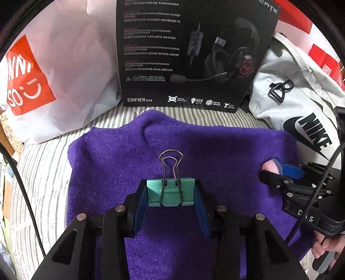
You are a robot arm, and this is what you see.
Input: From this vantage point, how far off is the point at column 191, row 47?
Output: 12.8 cm
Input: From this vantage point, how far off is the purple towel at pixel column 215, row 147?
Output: 15.7 cm
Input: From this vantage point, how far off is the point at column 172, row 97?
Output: 19.8 cm
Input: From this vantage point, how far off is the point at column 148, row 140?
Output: 13.7 cm
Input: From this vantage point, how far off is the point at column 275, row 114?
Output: 18.3 cm
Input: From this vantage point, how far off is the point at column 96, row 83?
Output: 13.7 cm
